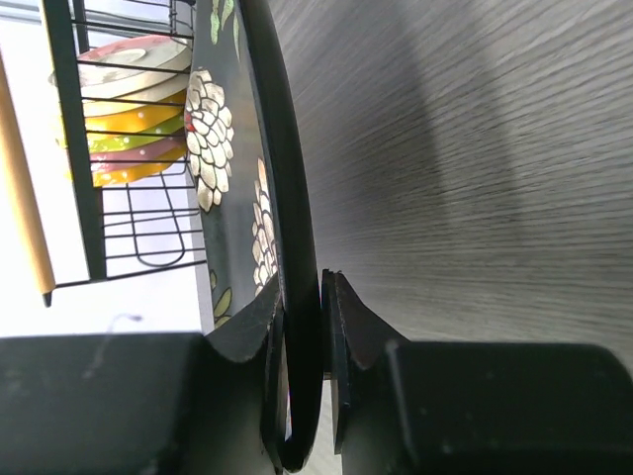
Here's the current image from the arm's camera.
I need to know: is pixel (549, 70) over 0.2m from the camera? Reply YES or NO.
NO
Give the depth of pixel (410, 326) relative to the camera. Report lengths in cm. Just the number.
19.3
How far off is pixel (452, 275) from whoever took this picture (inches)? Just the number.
6.5
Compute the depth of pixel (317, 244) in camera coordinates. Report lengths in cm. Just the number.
27.6
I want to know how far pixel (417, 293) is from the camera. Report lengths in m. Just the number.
0.186
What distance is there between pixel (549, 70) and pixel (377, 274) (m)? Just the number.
0.126
